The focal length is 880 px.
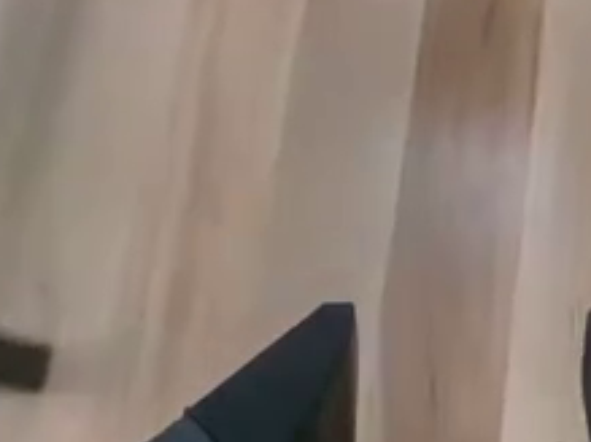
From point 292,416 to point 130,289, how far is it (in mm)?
233

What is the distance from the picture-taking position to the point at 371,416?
283 millimetres

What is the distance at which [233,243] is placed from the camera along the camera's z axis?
302 millimetres

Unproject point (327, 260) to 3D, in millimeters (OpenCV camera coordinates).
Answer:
(12, 13, 298)

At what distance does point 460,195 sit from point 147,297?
0.111 meters

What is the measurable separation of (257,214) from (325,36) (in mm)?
71

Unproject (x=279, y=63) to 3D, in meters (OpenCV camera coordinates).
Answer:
(-0.005, -0.057, 0.317)

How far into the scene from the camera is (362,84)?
0.313 m

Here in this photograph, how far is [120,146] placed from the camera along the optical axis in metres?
0.315

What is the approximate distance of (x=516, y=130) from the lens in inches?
11.93

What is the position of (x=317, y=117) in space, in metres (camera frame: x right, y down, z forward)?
(0.009, -0.037, 0.311)

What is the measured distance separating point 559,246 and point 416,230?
0.162 feet

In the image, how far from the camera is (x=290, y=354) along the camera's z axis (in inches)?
3.54

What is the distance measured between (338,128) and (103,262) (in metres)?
0.092

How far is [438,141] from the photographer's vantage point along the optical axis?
1.000 feet

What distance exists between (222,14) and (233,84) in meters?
0.028

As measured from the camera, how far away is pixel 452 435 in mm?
279

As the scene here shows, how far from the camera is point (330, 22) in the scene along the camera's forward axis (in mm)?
320
